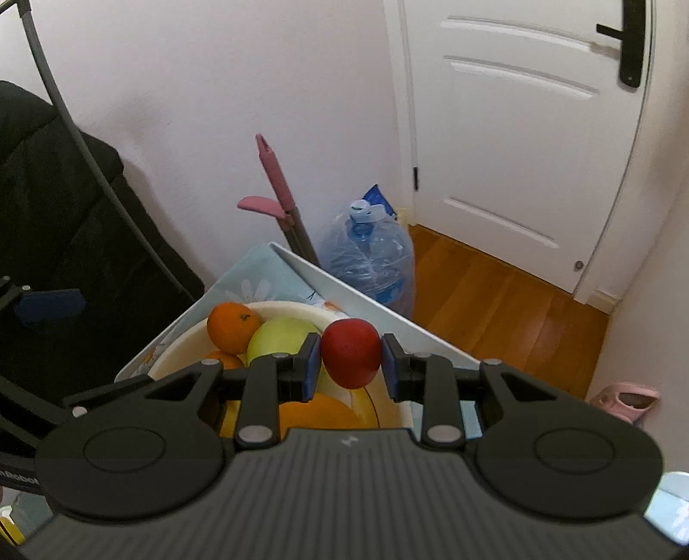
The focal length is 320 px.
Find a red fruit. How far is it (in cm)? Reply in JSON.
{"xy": [351, 358], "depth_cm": 12.6}
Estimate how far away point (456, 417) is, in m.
0.062
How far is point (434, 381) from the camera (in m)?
0.082
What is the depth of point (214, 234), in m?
0.757
